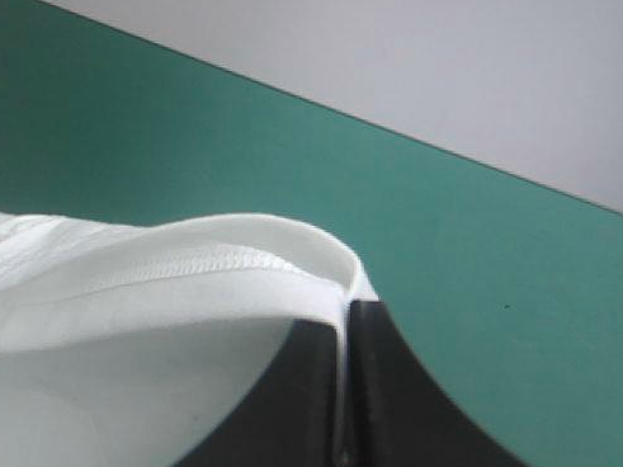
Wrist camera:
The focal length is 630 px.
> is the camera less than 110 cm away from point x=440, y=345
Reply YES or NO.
YES.
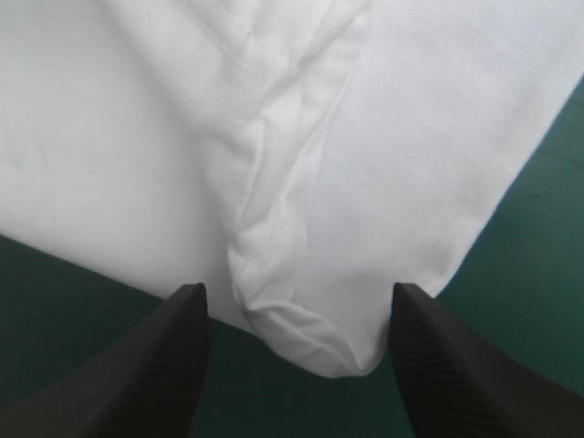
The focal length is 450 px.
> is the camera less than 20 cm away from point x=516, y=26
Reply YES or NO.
YES.
